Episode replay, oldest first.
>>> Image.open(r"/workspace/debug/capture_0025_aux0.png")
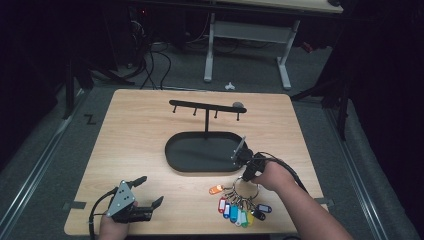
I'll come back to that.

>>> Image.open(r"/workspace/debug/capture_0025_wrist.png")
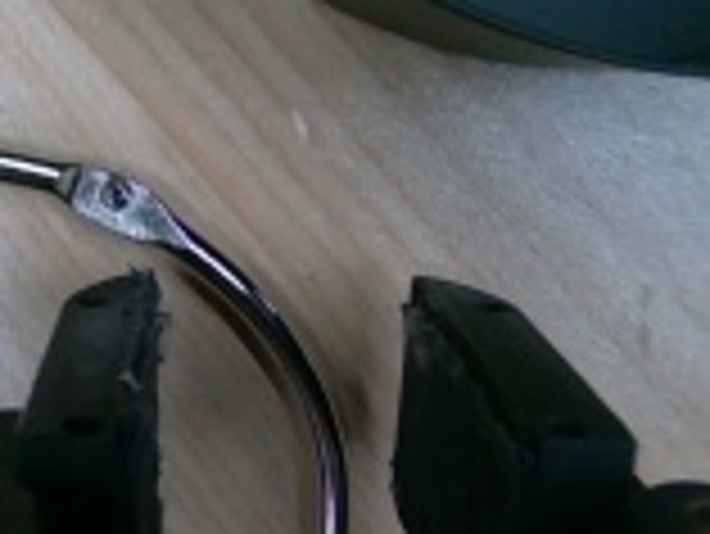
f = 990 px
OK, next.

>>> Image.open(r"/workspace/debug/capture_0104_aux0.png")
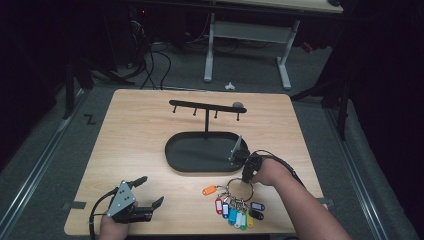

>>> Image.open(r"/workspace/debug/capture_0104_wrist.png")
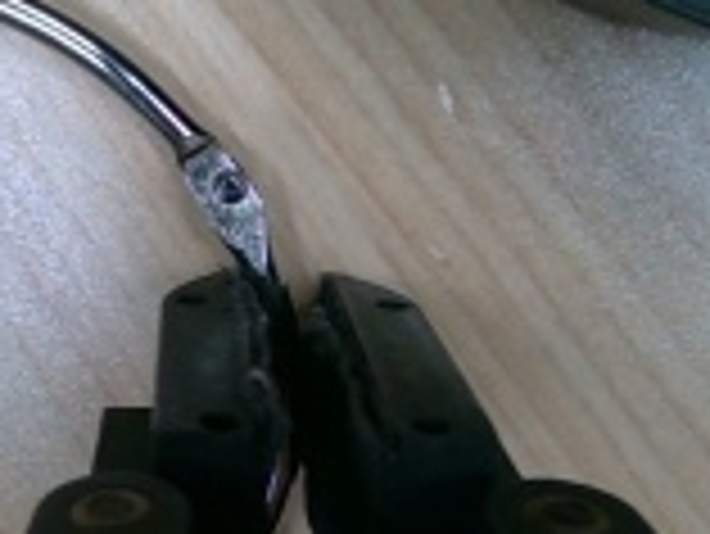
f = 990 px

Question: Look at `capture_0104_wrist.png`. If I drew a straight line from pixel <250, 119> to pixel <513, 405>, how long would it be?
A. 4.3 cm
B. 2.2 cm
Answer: A

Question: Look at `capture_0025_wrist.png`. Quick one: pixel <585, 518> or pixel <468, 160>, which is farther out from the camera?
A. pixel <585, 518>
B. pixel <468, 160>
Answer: B

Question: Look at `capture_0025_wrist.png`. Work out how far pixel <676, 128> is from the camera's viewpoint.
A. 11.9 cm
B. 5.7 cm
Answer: A

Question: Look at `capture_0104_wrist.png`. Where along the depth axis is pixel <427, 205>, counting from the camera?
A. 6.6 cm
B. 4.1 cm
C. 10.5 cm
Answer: C

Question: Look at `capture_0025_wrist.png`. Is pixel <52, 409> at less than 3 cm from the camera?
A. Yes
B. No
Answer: B

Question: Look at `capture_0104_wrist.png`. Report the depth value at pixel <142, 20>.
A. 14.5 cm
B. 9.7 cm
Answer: B

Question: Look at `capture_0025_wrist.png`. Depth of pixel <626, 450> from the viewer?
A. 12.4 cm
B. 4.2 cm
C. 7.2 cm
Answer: C

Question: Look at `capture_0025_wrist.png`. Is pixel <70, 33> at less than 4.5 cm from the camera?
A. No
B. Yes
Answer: A

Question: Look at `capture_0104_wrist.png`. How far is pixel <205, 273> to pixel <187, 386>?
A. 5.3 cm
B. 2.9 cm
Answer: B

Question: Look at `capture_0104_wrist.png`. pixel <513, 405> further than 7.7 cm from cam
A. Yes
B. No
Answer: A

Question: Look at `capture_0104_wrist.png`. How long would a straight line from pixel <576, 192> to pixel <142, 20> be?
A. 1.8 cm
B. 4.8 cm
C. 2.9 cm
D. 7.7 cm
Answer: B

